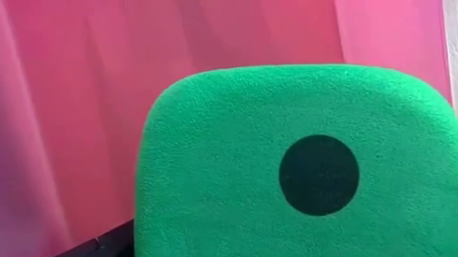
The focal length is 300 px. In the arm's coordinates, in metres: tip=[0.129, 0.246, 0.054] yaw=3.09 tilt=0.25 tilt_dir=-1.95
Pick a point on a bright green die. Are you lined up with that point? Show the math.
Bright green die: pixel (308, 197)
Where the gripper would land: (298, 215)
Gap right in the image ≈ -0.007 m (measured in the arm's xy plane; from this camera angle, the point appears right of the landing spot)
Gap up in the image ≈ 0.018 m
Image right, in the arm's axes = (cos(yaw), sin(yaw)) = (cos(3.09), sin(3.09)) = (-0.999, 0.052)
Image up, in the arm's axes = (-sin(yaw), cos(yaw)) = (-0.052, -0.999)
Move = gap right · image right + gap up · image up = -0.007 · (-0.999, 0.052) + 0.018 · (-0.052, -0.999) = (0.006, -0.018) m
Goal = tip + move = (0.129, 0.246) + (0.006, -0.018) = (0.135, 0.228) m
Length of the move = √(0.006² + (-0.018)²) = 0.019 m
Lined up (within 0.02 m)? 0.019 < 0.02, so yes
